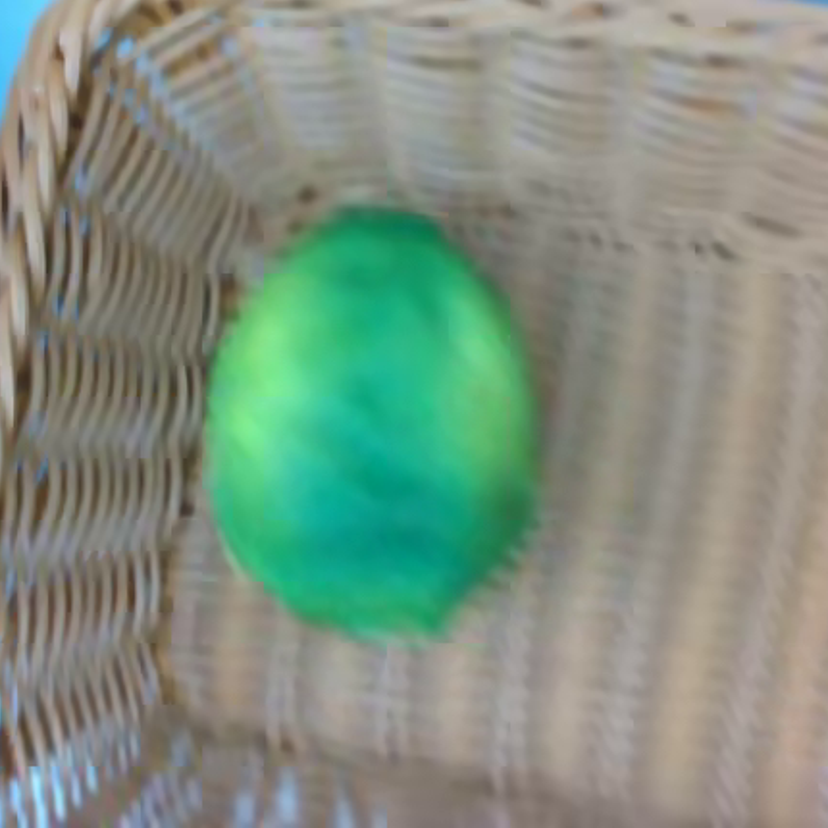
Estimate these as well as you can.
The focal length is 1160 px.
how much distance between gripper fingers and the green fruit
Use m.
I estimate 0.081 metres.
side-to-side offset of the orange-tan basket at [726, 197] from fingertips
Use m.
0.066 metres to the right.
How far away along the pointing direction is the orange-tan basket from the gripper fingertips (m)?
The orange-tan basket: 0.135 metres.
